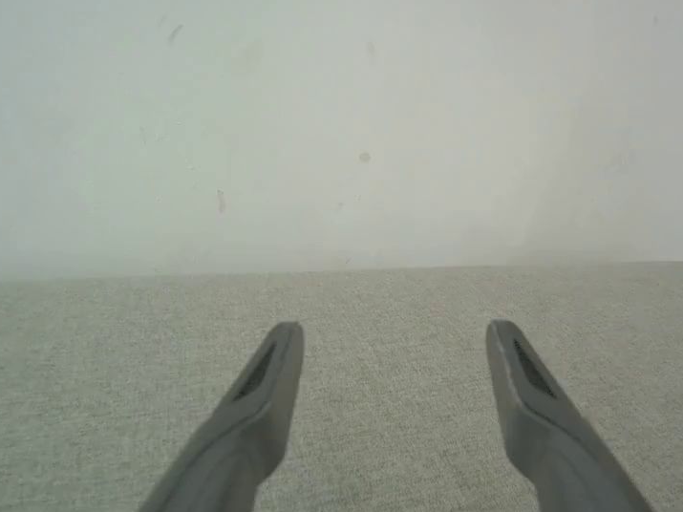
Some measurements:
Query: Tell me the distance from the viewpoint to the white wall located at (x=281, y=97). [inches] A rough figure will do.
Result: 16 inches
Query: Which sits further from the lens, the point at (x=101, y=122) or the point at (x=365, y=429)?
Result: the point at (x=101, y=122)
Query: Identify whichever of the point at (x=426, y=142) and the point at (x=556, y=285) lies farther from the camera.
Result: the point at (x=426, y=142)
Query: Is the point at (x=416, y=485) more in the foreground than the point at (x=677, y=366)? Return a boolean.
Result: true
